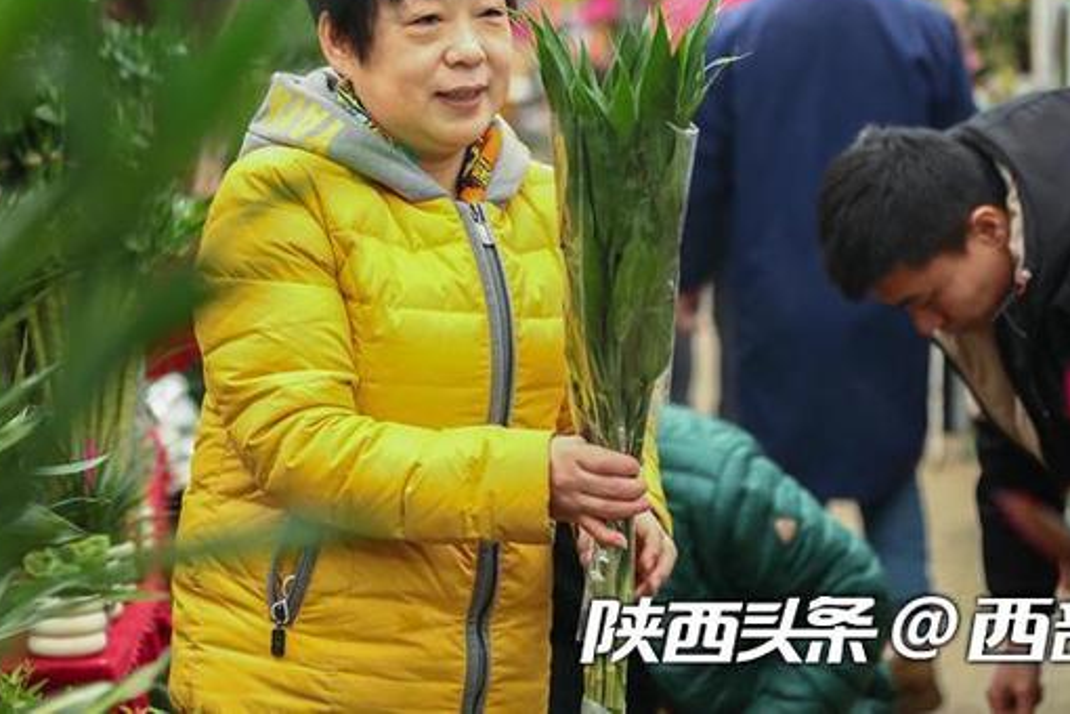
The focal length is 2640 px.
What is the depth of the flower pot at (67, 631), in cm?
414.5
